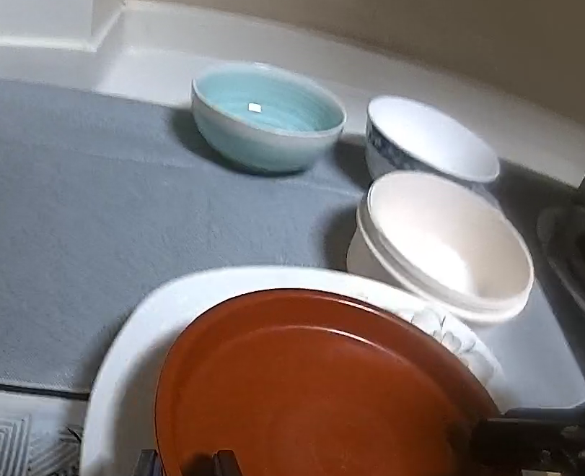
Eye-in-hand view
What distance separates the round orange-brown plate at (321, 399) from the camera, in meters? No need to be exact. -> The depth is 0.20 m.
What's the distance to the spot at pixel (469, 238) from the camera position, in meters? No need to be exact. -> 0.39 m, roughly.
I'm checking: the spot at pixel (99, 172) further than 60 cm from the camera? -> No
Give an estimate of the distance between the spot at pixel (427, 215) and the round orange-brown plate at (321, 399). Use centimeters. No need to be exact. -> It's about 23 cm.
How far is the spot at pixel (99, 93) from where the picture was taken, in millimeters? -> Close to 437 mm.
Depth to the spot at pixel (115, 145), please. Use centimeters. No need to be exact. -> Approximately 39 cm.
